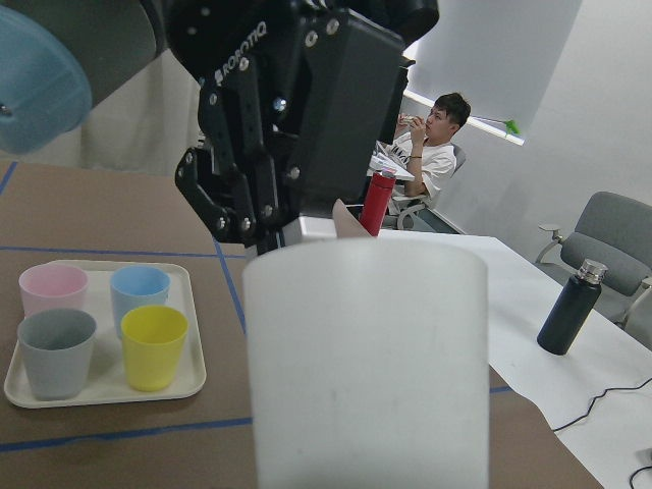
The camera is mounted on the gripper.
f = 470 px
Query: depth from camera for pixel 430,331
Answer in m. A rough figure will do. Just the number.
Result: 0.12
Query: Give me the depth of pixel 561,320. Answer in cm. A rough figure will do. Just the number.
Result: 106
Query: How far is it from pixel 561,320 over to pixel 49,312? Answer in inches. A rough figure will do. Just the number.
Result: 39
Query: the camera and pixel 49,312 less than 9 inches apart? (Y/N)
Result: N
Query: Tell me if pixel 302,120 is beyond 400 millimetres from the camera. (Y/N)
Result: N
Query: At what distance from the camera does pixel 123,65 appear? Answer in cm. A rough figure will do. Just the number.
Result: 28
